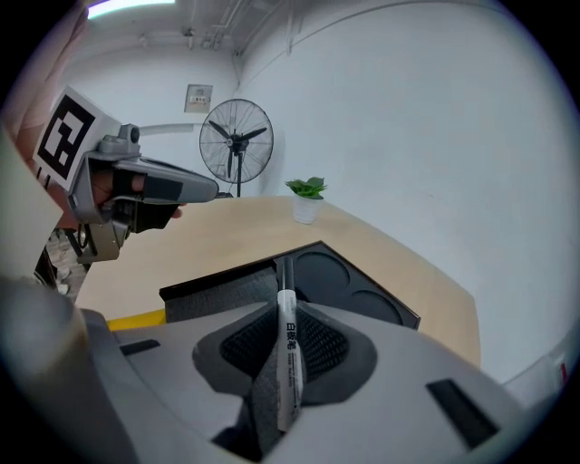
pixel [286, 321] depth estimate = 3.9 inches.
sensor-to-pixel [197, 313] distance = 4.5 inches.
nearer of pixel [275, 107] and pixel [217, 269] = Pixel [217, 269].
